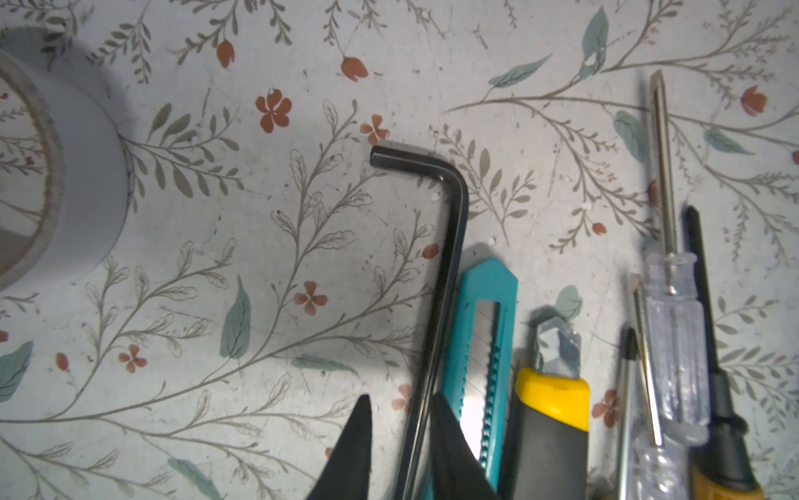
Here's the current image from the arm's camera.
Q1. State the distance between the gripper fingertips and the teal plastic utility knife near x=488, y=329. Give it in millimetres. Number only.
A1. 55

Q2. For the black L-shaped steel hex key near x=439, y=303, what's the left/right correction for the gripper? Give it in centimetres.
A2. right: 1.9

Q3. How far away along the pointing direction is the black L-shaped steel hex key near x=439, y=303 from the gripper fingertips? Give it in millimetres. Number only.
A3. 39

